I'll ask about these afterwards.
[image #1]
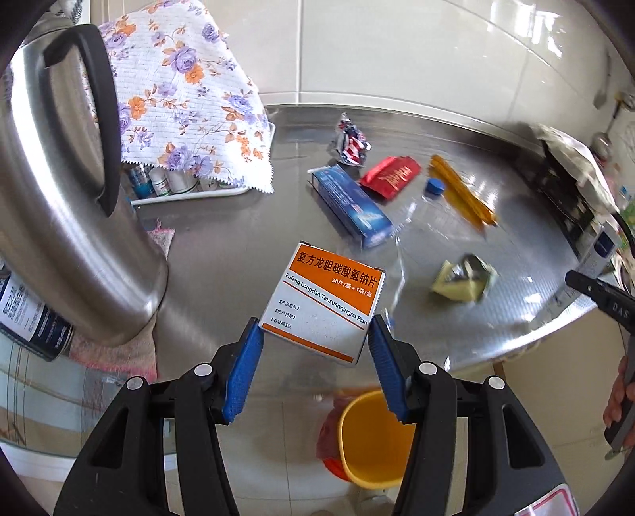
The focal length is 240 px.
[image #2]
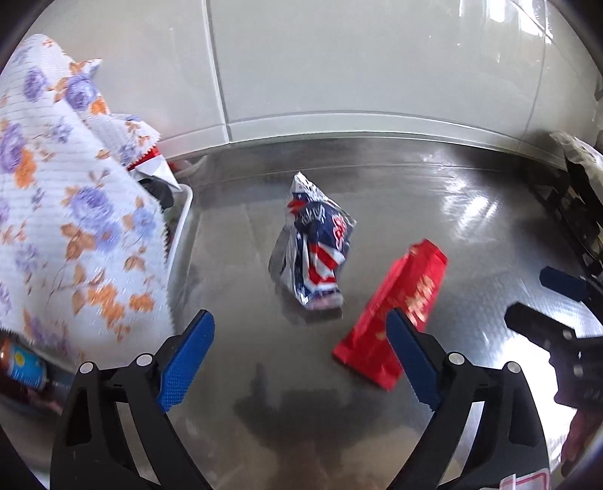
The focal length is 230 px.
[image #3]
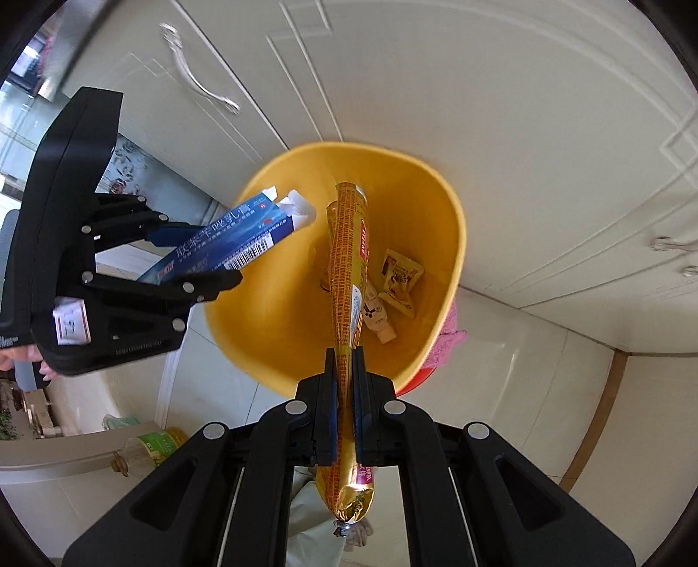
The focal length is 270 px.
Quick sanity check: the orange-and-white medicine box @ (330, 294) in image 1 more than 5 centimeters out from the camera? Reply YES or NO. YES.
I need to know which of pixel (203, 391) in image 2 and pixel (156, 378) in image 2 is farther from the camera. Pixel (203, 391) in image 2.
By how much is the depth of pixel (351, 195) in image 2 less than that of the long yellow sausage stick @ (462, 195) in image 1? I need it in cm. 7.1 centimeters.
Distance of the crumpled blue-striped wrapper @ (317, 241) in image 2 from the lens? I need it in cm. 16.2 centimeters.
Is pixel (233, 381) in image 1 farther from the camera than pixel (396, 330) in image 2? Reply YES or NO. NO.
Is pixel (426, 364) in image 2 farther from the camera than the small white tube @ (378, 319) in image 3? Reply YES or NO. NO.
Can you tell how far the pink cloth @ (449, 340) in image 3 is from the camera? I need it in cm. 40.8 centimeters.
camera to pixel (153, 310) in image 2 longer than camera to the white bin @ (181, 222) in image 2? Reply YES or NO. NO.
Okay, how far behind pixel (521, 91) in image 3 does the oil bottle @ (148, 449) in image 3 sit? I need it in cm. 46.9 centimeters.
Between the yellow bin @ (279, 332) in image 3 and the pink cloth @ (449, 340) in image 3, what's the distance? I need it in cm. 26.6 centimeters.
